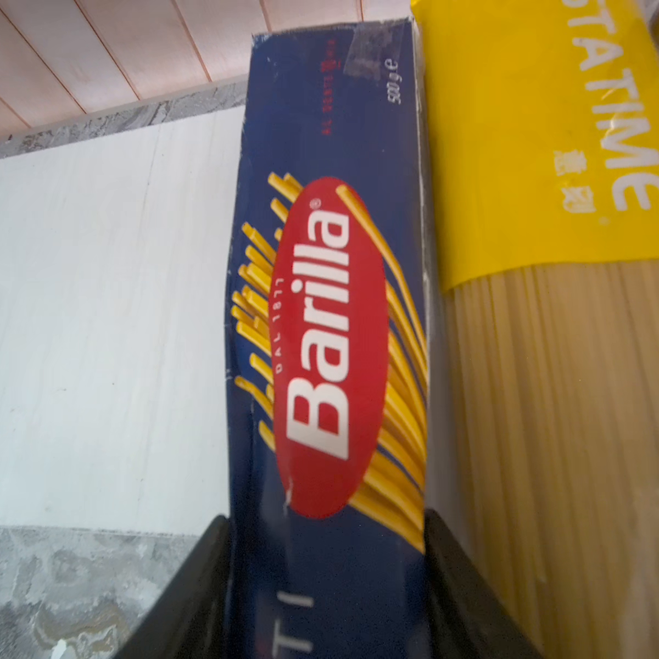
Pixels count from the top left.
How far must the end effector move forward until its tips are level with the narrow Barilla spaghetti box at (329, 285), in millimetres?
About 23 millimetres along the axis.
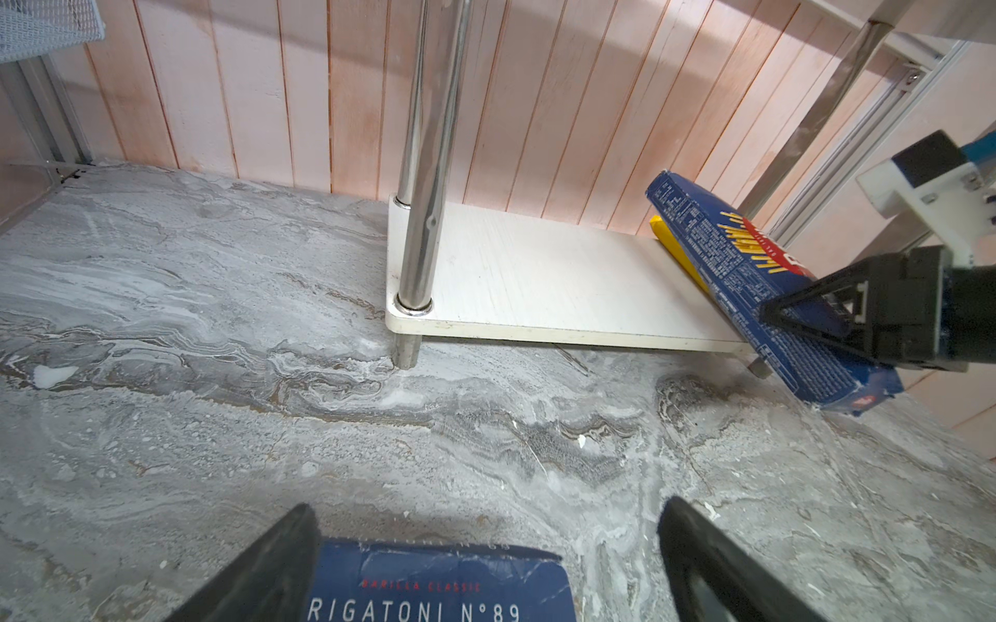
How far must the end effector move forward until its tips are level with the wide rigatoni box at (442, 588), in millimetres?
About 25 millimetres along the axis.
